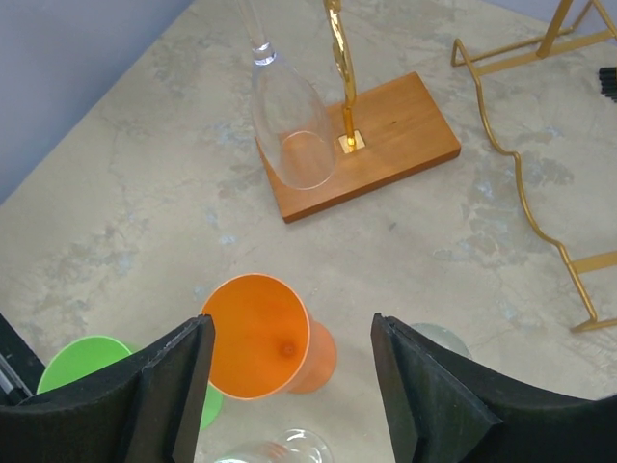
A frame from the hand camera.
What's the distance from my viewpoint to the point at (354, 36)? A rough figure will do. About 575mm.
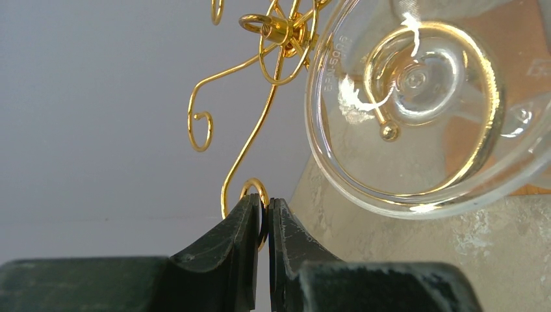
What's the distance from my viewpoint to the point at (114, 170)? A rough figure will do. About 468mm.
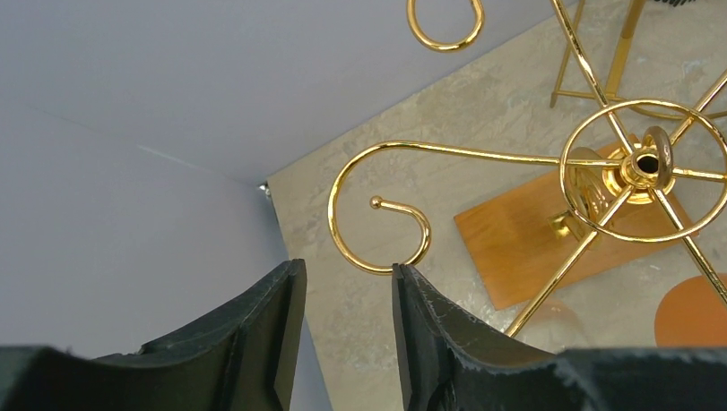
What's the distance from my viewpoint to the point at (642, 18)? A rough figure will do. About 445mm.
